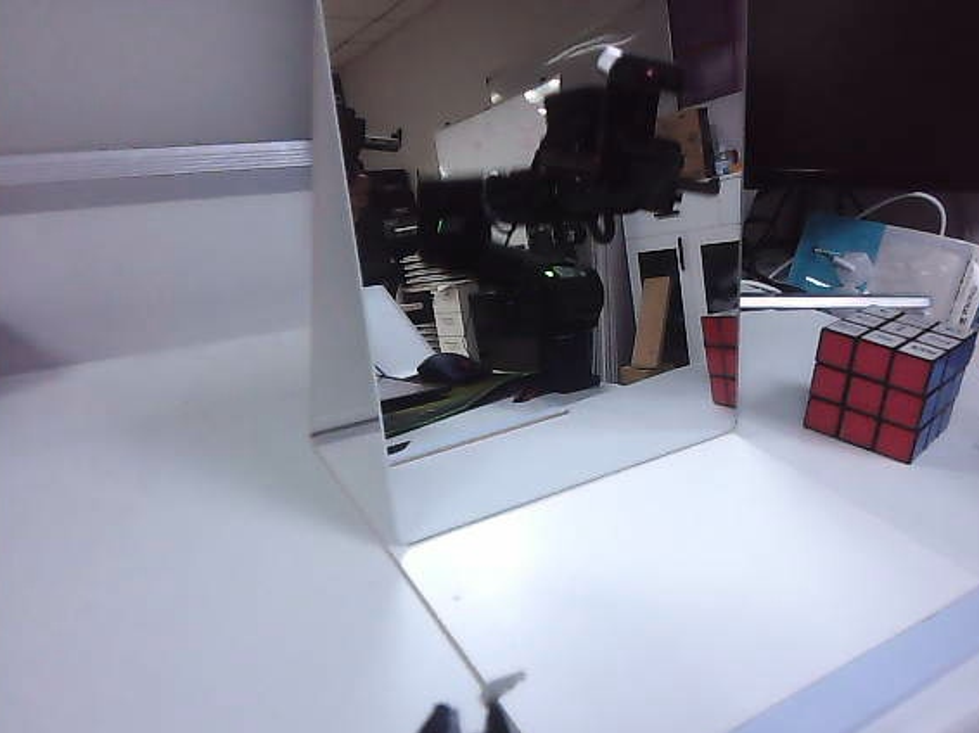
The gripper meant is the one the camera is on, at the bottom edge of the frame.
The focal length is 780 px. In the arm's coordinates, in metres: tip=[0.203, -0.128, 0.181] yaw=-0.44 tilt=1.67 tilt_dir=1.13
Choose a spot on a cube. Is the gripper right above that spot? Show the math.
Cube: pixel (889, 384)
Spot straight below the gripper: below the picture
Error right in the picture ≈ 0.175 m
Error up in the picture ≈ 0.287 m
Picture right, in the arm's axes = (cos(yaw), sin(yaw)) = (cos(-0.44), sin(-0.44)) = (0.905, -0.426)
Picture up, in the arm's axes = (-sin(yaw), cos(yaw)) = (0.426, 0.905)
Move = error right × picture right + error up × picture up = 0.175 × (0.905, -0.426) + 0.287 × (0.426, 0.905) = (0.281, 0.185) m
New position = tip + move = (0.203, -0.128) + (0.281, 0.185) = (0.484, 0.057) m
Distance to move = √(0.281² + 0.185²) = 0.336 m
Lined up (within 0.02 m)? 0.336 ≥ 0.02, so no
